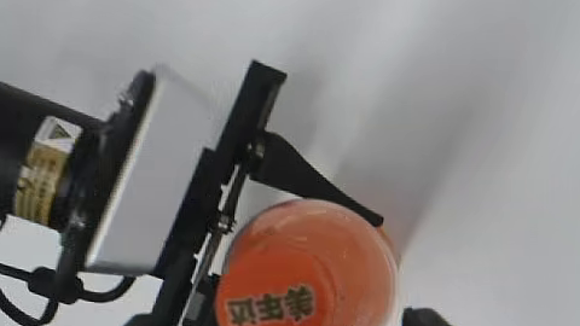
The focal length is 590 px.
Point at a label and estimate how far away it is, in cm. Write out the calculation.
Position in the image: (58, 134)
Edge pixels: (26, 219), (62, 120)
Size in pixels = √((62 − 26)² + (219 − 120)²) = 105 px
True size ≈ 4.6 cm
Distance = focal length × true size ÷ size in pixels = 590 × 4.6 ÷ 105 = 25.8 cm
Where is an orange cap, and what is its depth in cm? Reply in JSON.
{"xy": [276, 300], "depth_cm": 14.3}
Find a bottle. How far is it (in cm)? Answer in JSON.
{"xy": [309, 273], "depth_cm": 14.5}
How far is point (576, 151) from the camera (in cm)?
35.2
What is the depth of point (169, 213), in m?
0.20
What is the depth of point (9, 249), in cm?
42.0
